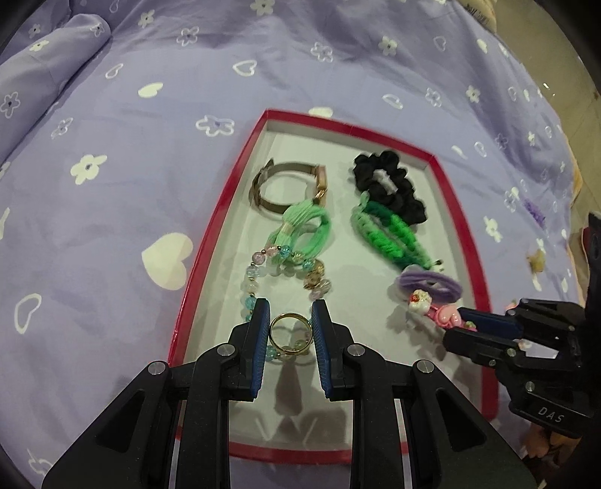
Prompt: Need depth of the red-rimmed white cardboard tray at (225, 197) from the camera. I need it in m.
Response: Approx. 0.153m.

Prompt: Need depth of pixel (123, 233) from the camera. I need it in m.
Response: Approx. 0.139m.

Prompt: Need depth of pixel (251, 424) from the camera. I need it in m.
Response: Approx. 0.100m.

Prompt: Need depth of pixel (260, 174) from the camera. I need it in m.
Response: Approx. 0.188m.

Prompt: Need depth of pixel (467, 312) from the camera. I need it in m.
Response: Approx. 0.121m.

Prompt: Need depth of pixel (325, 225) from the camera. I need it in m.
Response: Approx. 0.171m.

